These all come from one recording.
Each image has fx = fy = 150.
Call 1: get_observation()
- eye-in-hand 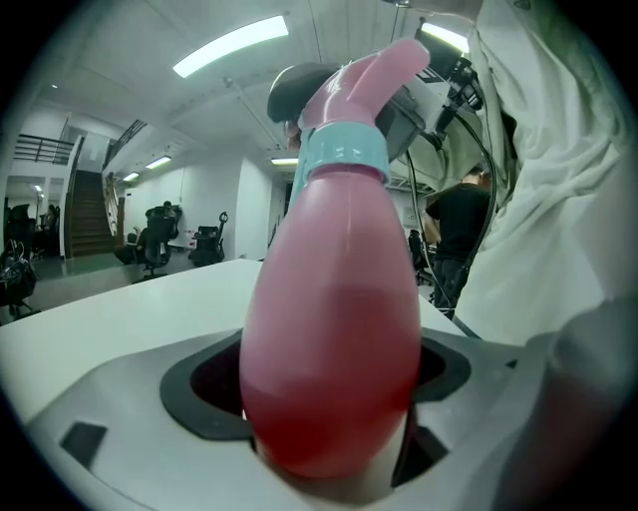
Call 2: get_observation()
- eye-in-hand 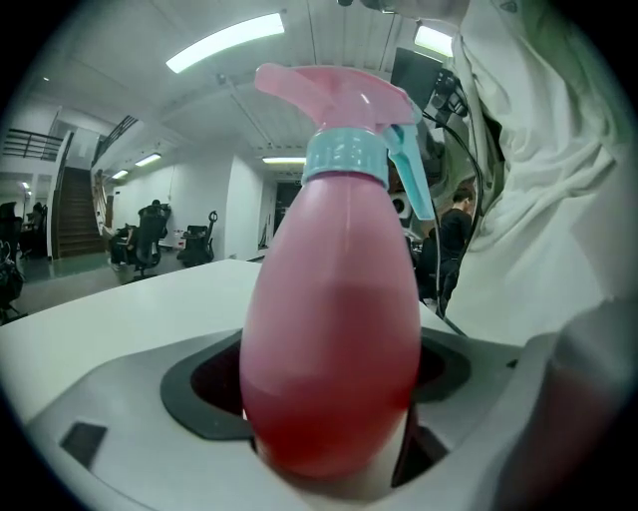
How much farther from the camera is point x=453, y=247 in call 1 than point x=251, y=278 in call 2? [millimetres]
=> 303mm.
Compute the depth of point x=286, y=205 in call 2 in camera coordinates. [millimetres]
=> ~4354mm.
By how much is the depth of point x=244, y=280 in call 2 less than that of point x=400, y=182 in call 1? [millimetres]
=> 3305mm.
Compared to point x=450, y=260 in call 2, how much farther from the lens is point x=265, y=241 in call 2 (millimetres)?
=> ~3345mm.
